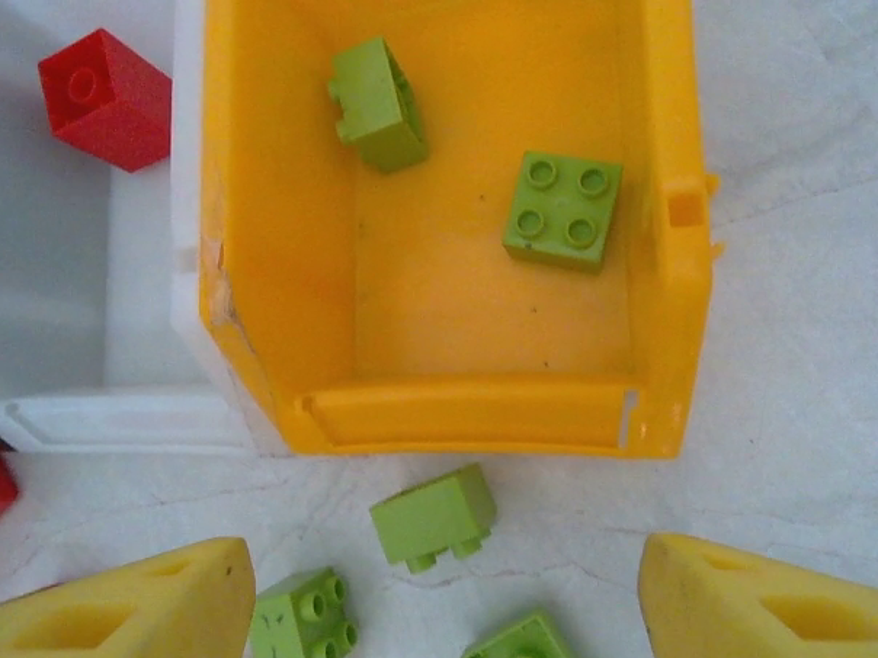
Query: Would pushing the flat green brick at column 563, row 209 to the left, as seen from the camera, move it toward the tipped green brick at column 378, row 103?
Result: yes
Query: Pushing a blind up over this picture from the bottom, which disappears first: the flat green brick at column 563, row 209 or the tipped green brick at column 378, row 103?
Result: the flat green brick
Query: Reading the scene left to right like a line of text, which comes first, the flat green brick at column 563, row 209 or the tipped green brick at column 378, row 103?
Result: the tipped green brick
